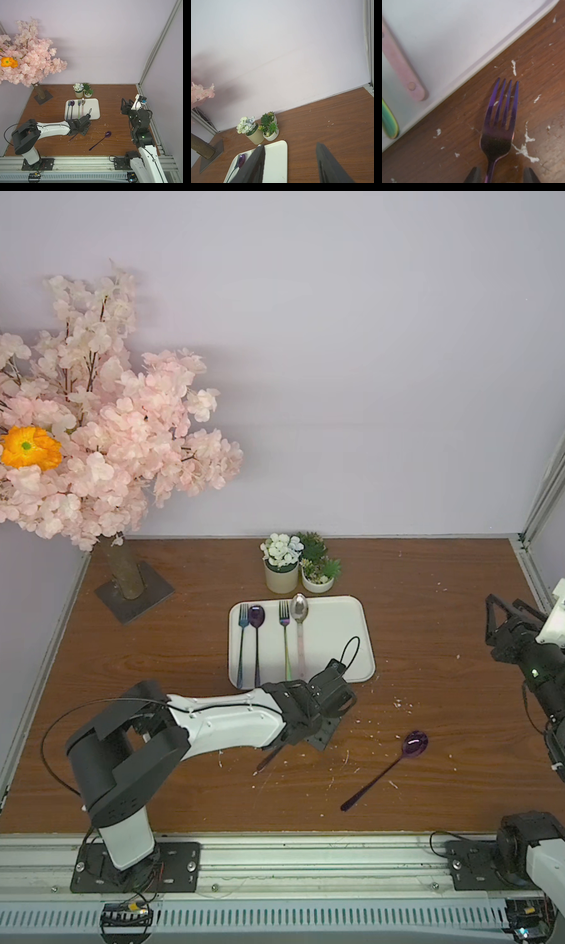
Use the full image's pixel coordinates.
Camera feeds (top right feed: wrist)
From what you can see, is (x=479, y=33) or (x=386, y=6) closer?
(x=479, y=33)

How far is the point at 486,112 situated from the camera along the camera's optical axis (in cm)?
10.5

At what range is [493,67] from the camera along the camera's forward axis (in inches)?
4.49

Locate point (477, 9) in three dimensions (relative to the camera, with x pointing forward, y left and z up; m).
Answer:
(0.120, -0.005, 0.071)

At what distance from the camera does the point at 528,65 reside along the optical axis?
4.18 inches

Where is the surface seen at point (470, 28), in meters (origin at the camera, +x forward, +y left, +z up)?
(0.120, 0.002, 0.054)

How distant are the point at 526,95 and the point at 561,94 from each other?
1.23 inches

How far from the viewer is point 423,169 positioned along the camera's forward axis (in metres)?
0.117

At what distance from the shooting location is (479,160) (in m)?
0.106

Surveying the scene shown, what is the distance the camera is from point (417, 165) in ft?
0.390

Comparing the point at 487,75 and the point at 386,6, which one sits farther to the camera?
the point at 386,6

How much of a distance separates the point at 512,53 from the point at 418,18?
0.092 meters

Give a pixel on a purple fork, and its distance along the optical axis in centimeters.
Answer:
(499, 130), 9.9 centimeters

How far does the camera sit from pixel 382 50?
133 millimetres

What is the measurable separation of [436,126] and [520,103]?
0.077 m

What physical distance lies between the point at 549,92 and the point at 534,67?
2.5cm

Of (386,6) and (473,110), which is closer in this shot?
(473,110)

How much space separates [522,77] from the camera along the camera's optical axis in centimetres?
10.7
